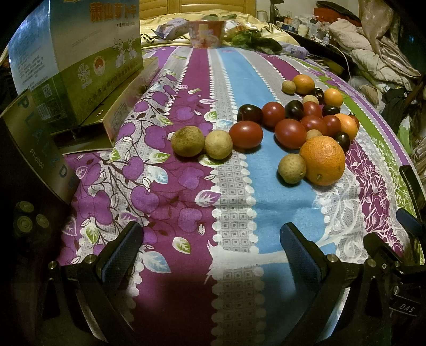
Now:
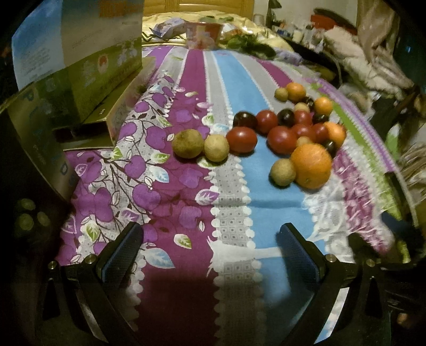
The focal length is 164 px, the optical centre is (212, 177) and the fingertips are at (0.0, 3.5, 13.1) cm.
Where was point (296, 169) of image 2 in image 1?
[306, 164]
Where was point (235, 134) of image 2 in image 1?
[239, 129]
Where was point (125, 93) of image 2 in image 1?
[124, 93]
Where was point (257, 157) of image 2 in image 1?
[263, 153]
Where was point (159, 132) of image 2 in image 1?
[159, 131]
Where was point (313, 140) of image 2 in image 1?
[323, 132]
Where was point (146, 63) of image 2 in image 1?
[147, 64]
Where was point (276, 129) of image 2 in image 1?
[283, 122]
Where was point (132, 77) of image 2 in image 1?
[133, 77]
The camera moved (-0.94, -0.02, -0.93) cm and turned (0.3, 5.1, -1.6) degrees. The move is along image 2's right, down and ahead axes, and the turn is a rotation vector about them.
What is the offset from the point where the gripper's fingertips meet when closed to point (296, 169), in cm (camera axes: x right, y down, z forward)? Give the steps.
Same point in image 1: (306, 164)
Lens distortion: too large to triangulate
Estimated depth ≈ 12.9 cm
Right of the camera ≈ 7.2 cm
Down from the camera ≈ -0.7 cm
Offset = (right, down, depth) − fingertips = (7.2, -0.7, 12.9) − (0.0, 3.5, 13.1) = (7.2, -4.2, -0.2) cm
Between the fingers? no
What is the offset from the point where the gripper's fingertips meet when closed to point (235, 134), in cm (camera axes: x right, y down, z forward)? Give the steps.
Same point in image 1: (239, 129)
Lens distortion: small
Without the rotation = (239, 129) rotated by (-0.3, -5.1, 1.6) degrees = (225, 131)
Parallax in x = 225 − 235 = -10 px
Pixels from centre = 225 − 212 = 13 px
Depth = (focal length × move right − pixels from centre × move ahead) ÷ parallax = (164 × (-0.94) − 13 × (-0.93)) ÷ (-10) = (-154.16 − (-12.09)) ÷ (-10) = -142.07 ÷ (-10) = 14.2 cm
Right of the camera = (x − centre x) × depth ÷ focal length = (235 − 212) × 14.2 ÷ 164 = 2.0 cm
Down from the camera = (y − centre y) × depth ÷ focal length = (134 − 177) × 14.2 ÷ 164 = -3.7 cm
Offset = (right, down, depth) − fingertips = (2.0, -3.7, 14.2) − (0.0, 3.5, 13.1) = (2.0, -7.2, 1.1) cm
Between the fingers? no
